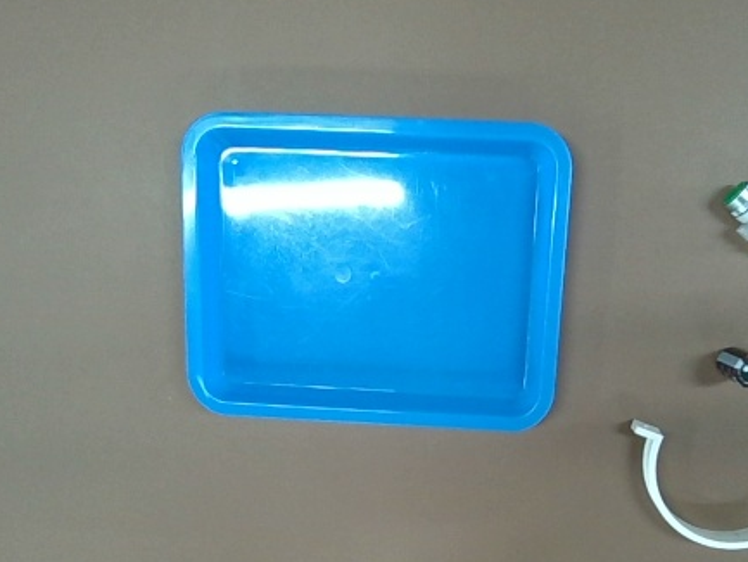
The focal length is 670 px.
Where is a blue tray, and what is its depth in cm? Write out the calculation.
Pixel: (374, 261)
Edges: (185, 265), (561, 277)
Span in pixels = √((561 − 185)² + (277 − 265)²) = 376 px
Physical span ≈ 32.9 cm
Distance from the camera = focal length × physical span / span in pixels = 670 × 32.9 / 376 = 58.6 cm
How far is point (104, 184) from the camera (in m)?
0.600
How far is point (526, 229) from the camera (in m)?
0.592
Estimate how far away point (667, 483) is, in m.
0.635
